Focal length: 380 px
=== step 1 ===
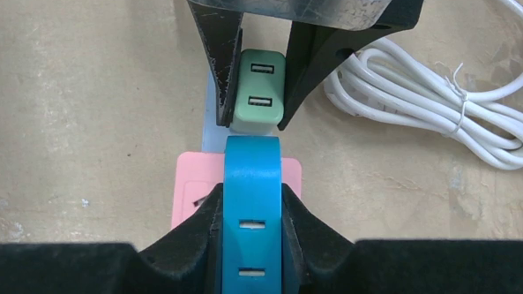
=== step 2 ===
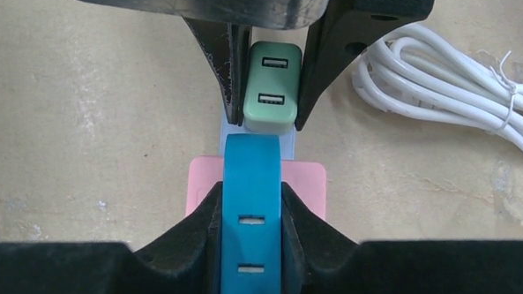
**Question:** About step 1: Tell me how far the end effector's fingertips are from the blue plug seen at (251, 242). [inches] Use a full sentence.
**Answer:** From the end effector fingertips to the blue plug seen at (251, 242) it is 1.7 inches.

